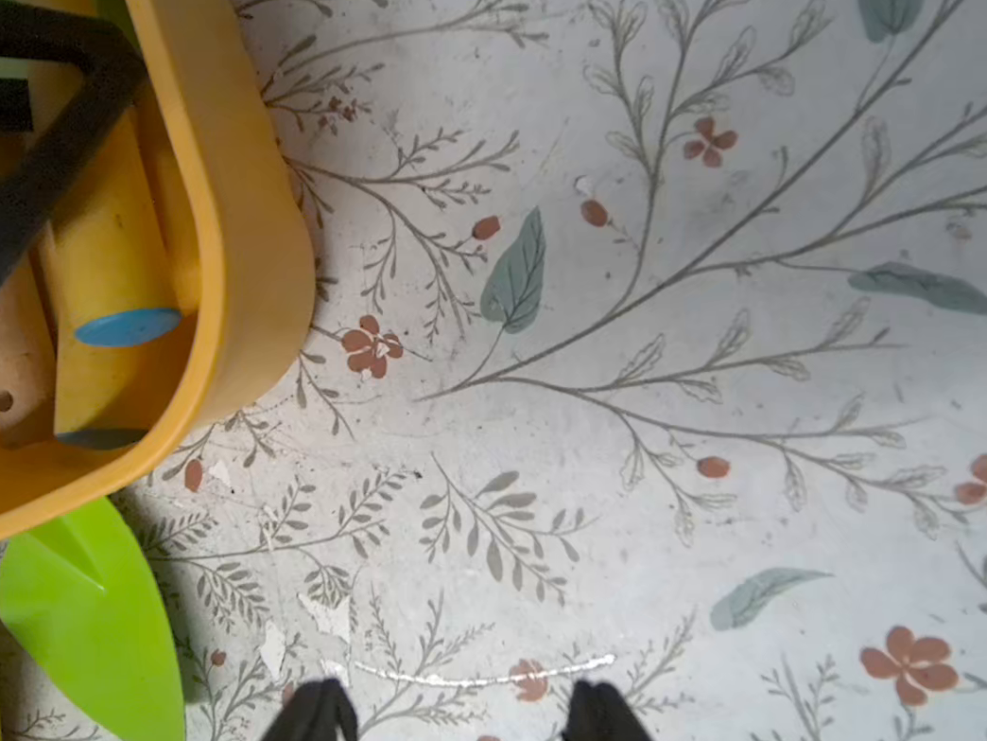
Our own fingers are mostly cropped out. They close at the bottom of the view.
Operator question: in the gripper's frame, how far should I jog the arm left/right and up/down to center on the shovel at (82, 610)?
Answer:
14.2cm to the left and 9.9cm down
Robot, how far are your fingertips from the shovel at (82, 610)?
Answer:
20.5cm
